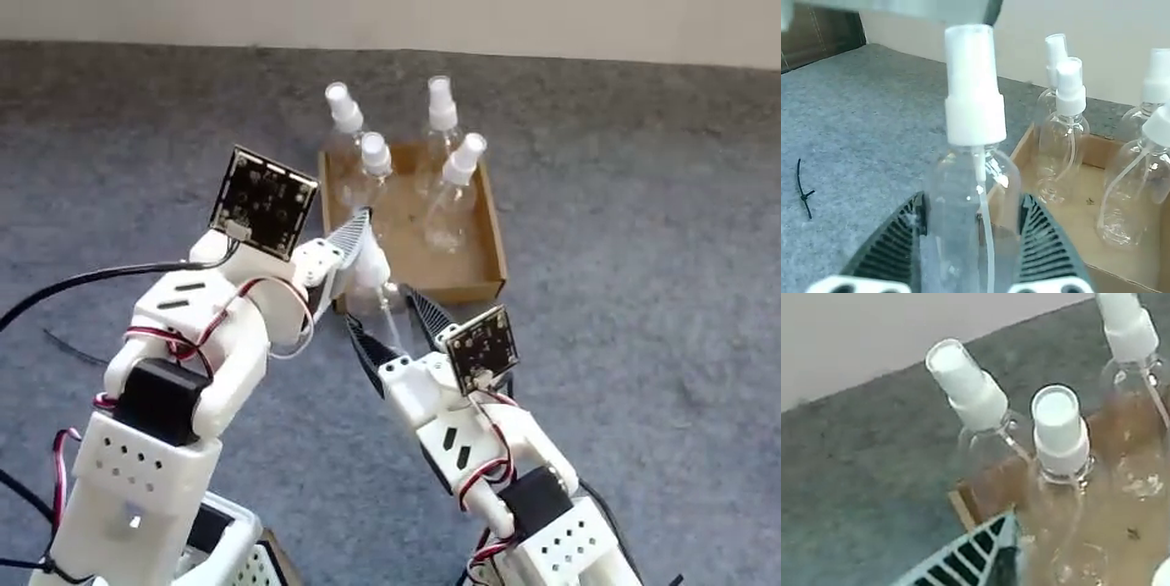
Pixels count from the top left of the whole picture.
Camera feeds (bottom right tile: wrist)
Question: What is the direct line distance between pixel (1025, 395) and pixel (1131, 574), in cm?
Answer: A straight line from pixel (1025, 395) to pixel (1131, 574) would be 15.4 centimeters long.

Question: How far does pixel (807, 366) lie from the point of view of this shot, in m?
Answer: From the viewpoint of this photo, pixel (807, 366) is 0.474 meters away.

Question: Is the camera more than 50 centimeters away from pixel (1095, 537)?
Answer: No

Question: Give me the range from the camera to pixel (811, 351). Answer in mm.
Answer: Pixel (811, 351) appears at a camera distance of 466 millimeters.

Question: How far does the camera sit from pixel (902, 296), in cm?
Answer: From where the picture was taken, pixel (902, 296) is about 46.1 centimeters away.

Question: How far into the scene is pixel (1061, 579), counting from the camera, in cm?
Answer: Pixel (1061, 579) appears at a camera distance of 32.8 centimeters.

